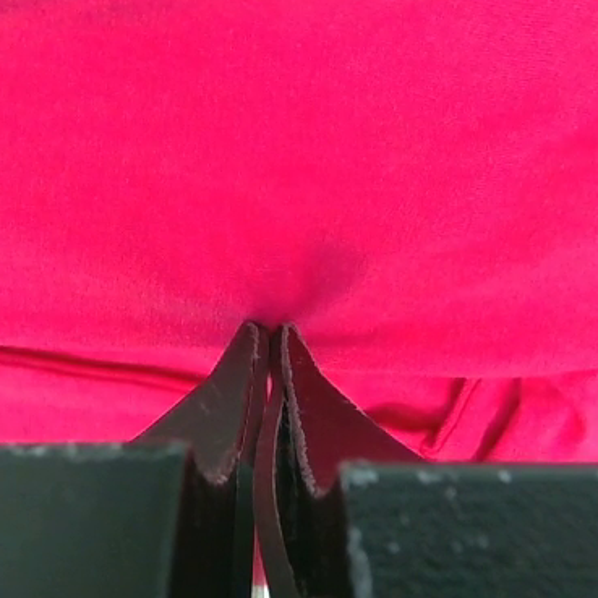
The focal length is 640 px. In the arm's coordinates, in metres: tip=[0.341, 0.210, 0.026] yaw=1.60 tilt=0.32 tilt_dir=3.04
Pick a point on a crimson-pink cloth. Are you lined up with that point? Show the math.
Crimson-pink cloth: pixel (52, 151)
Spot straight below the gripper: (269, 326)
Offset right in the picture ≈ -0.043 m
Offset up in the picture ≈ 0.045 m
Picture right, in the arm's axes = (cos(yaw), sin(yaw)) = (cos(1.60), sin(1.60)) = (-0.029, 1.000)
Picture up, in the arm's axes = (-sin(yaw), cos(yaw)) = (-1.000, -0.029)
Move = offset right × picture right + offset up × picture up = -0.043 × (-0.029, 1.000) + 0.045 × (-1.000, -0.029) = (-0.044, -0.044) m
New position = tip + move = (0.341, 0.210) + (-0.044, -0.044) = (0.297, 0.166) m
Length of the move = √((-0.044)² + (-0.044)²) = 0.062 m
Lined up (within 0.02 m)? 0.062 ≥ 0.02, so no
